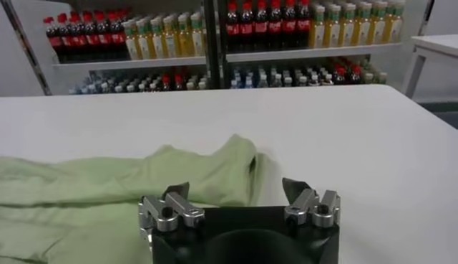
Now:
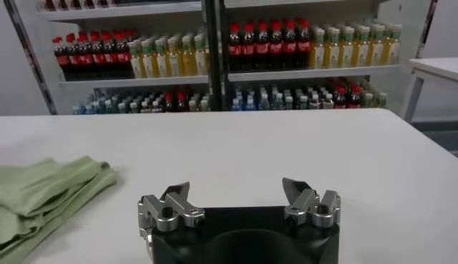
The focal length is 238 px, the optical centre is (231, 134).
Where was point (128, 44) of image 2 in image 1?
[122, 24]
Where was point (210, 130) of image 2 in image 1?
[209, 108]
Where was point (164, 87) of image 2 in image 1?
[161, 69]
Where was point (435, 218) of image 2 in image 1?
[433, 189]
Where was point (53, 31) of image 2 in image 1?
[43, 11]
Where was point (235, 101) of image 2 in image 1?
[233, 82]
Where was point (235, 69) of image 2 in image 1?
[233, 50]
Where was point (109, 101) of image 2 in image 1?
[105, 84]
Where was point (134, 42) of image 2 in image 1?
[128, 22]
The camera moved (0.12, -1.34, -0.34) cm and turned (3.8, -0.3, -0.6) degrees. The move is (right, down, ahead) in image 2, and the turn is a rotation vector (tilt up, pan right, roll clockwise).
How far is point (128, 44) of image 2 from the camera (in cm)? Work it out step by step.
In image 1: (122, 24)
Lens distortion: small
Corrected for the turn = (122, 24) rotated by (-3.8, 0.3, 0.6) degrees = (128, 42)
Parallax in y = 42 - 44 = -2 px, too small to triangulate
Depth by eye ≈ 130.6 cm
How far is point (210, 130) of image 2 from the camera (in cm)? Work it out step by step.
In image 1: (209, 108)
Lens distortion: small
Corrected for the turn = (209, 108) rotated by (-3.8, 0.3, 0.6) degrees = (211, 124)
Parallax in y = 124 - 130 = -6 px, too small to triangulate
Depth by eye ≈ 52.2 cm
